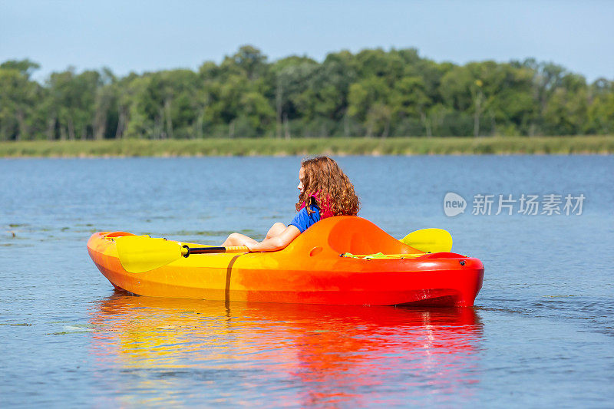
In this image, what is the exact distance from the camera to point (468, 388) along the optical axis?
1086 centimetres

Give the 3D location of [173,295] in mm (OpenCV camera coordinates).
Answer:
(-1362, 921, 17812)

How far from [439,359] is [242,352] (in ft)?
4.93

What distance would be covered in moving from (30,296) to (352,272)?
3.91 m

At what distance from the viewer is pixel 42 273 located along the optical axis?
69.6 ft

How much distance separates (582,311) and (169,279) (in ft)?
14.3

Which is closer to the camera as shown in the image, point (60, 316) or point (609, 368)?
point (609, 368)

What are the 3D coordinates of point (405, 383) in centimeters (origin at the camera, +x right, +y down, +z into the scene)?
(62, 113, 1106)

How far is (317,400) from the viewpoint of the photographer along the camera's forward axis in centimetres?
1030

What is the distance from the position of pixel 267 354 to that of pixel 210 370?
3.02ft

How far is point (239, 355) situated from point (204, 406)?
246cm

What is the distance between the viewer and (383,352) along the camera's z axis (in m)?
12.7

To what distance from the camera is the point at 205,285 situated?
17.2m

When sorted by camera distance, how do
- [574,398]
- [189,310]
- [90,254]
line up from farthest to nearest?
1. [90,254]
2. [189,310]
3. [574,398]

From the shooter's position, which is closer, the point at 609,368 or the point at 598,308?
the point at 609,368

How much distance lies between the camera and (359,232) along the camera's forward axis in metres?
16.2

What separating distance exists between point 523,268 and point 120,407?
11.7 m

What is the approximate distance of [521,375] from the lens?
1149cm

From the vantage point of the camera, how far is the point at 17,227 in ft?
110

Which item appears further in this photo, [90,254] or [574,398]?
[90,254]

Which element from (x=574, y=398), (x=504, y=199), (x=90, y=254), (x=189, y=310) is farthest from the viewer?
(x=504, y=199)

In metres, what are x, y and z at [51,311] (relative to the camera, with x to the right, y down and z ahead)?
(-2.38, 1.00, 16.27)

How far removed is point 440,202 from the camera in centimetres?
4512
